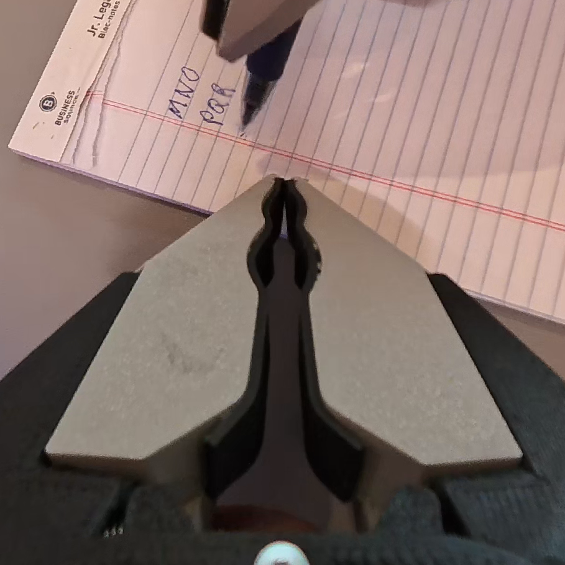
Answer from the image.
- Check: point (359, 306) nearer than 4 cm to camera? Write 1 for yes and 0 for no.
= 0
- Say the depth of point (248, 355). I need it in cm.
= 8.1
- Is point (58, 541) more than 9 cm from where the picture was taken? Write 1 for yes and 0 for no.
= 0
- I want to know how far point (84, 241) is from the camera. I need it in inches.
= 6.4
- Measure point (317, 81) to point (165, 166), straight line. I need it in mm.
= 57
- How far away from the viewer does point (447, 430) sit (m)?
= 0.070
